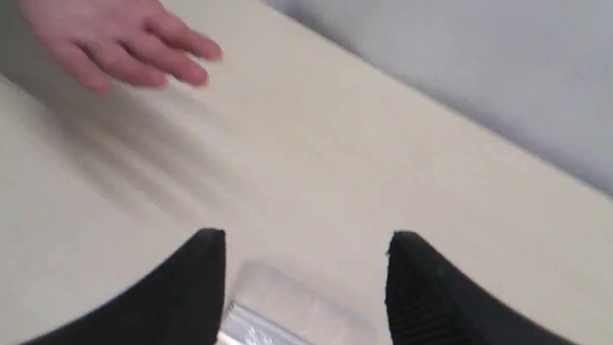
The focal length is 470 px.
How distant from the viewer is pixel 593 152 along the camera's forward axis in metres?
0.533

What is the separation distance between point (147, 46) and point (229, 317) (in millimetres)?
195

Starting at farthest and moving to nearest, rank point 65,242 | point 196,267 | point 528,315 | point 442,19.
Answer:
point 442,19, point 528,315, point 65,242, point 196,267

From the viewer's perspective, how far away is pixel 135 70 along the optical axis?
303 millimetres

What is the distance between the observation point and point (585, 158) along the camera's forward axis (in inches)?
21.39

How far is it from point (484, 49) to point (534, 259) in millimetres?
229

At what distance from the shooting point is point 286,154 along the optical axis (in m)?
0.456

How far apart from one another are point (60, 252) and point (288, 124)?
0.241 metres

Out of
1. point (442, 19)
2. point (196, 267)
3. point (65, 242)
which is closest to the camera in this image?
point (196, 267)

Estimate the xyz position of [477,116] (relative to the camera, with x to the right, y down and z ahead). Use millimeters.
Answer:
(209, -69, 576)

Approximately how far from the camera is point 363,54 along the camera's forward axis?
0.602 metres

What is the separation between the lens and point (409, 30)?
0.548 m

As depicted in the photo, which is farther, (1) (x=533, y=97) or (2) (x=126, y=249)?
(1) (x=533, y=97)

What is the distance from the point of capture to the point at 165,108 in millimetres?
455

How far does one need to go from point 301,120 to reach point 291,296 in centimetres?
19.9

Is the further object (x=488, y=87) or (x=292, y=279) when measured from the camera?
(x=488, y=87)

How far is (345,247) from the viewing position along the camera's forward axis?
0.404 m

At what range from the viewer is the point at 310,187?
0.437 meters

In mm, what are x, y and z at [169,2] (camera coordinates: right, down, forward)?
(-167, -208, 569)

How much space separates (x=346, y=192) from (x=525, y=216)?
19.2 cm

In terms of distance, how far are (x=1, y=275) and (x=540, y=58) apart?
522 millimetres

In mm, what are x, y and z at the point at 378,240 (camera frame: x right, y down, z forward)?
(64, 60, 417)
